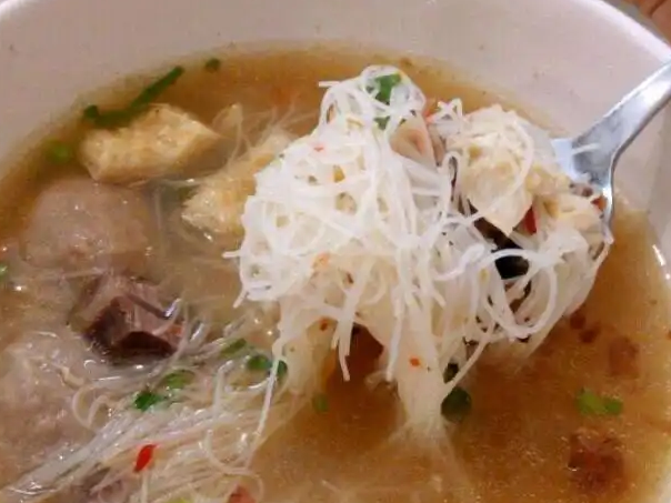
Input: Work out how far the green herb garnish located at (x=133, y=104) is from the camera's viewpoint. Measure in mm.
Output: 370 millimetres
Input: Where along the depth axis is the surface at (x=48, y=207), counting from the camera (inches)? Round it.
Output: 14 inches
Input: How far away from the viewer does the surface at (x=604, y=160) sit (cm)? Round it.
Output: 34 centimetres
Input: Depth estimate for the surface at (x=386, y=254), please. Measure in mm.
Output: 302 millimetres
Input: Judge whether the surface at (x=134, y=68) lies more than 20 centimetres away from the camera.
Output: yes
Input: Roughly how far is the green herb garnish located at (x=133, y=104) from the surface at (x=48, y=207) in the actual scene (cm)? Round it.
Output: 4 centimetres
